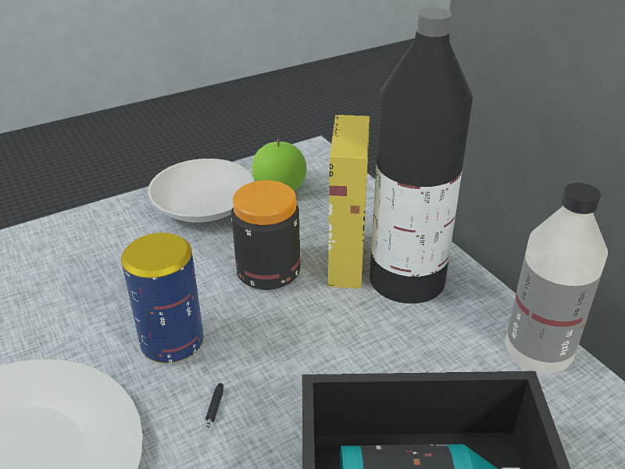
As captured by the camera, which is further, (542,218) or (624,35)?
(542,218)

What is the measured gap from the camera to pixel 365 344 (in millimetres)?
717

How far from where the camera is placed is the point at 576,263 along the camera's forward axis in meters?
0.603

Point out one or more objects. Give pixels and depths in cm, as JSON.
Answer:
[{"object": "box", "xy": [348, 200], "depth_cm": 71.4}, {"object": "bowl", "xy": [198, 189], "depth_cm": 94.5}]

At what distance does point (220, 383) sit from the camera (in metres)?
0.666

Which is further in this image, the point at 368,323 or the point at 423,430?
the point at 368,323

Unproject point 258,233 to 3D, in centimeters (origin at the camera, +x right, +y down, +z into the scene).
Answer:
(-5.8, -0.1, 72.9)

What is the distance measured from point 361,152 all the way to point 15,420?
1.366 feet

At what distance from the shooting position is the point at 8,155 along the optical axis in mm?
2465

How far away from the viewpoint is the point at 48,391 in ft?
2.155

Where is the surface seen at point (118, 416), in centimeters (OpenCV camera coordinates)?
(-17.8, 16.6, 62.9)

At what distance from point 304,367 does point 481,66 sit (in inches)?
23.95

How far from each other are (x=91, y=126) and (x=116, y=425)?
220.4 centimetres

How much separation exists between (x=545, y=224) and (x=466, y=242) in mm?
625

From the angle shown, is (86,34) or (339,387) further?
(86,34)

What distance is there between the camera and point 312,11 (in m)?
2.983

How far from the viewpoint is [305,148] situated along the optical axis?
1.041m

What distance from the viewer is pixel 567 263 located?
0.604 m
